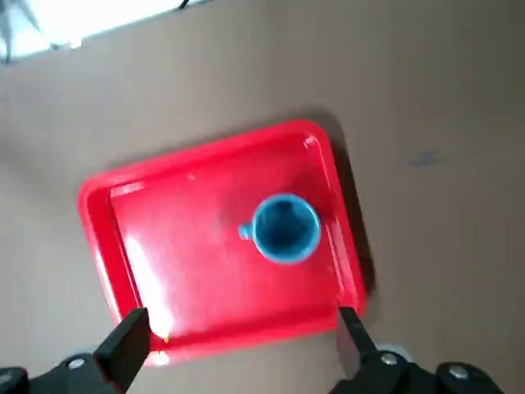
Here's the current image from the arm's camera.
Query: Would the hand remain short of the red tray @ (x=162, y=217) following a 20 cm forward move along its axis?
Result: yes
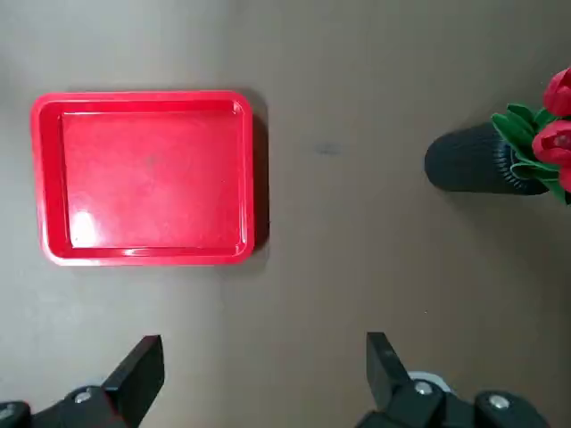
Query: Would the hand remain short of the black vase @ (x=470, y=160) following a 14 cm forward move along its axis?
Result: yes
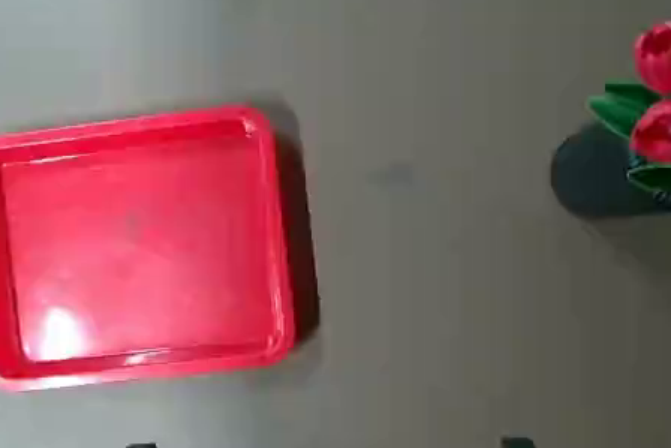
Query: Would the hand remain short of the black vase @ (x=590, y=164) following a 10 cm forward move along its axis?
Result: yes
